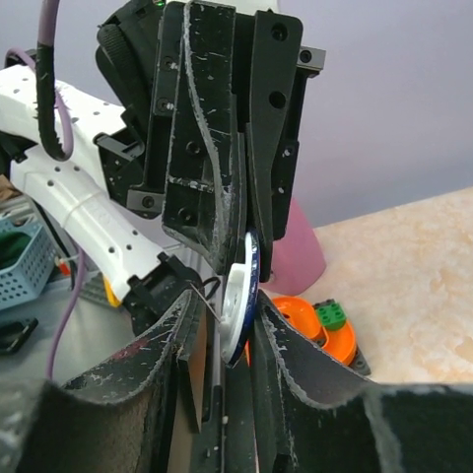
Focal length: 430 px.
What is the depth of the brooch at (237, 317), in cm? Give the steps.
Real size: about 3.9 cm
Endpoints: (230, 363), (250, 233)
Size in the image = sqrt((250 - 230)^2 + (363 - 233)^2) = 132 px
Distance from the camera = focal length * real size / size in the image = 430 * 3.9 / 132 = 12.7 cm
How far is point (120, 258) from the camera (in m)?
0.473
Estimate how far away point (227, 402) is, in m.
0.506
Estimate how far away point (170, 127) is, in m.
0.204
